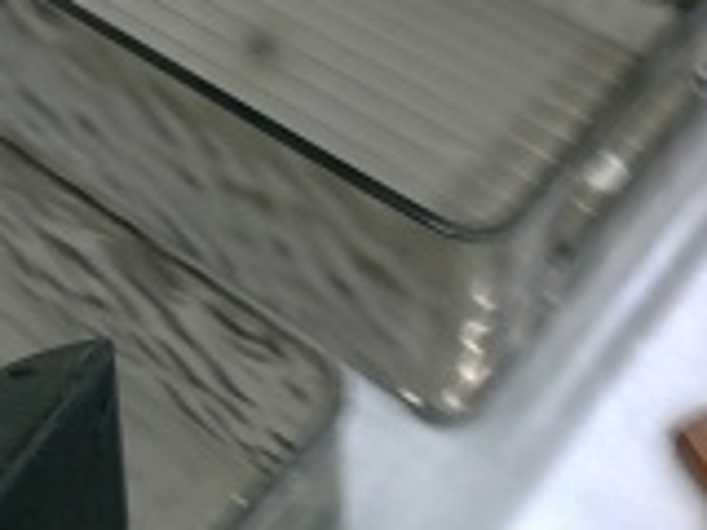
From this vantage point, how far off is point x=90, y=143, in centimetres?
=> Approximately 25.5 cm.
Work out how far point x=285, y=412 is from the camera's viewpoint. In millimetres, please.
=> Approximately 186 mm.
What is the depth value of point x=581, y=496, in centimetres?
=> Approximately 22.1 cm.
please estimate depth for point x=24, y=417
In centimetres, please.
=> Approximately 8.0 cm.
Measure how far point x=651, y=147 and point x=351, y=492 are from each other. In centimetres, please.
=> Approximately 11.5 cm.
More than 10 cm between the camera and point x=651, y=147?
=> Yes.
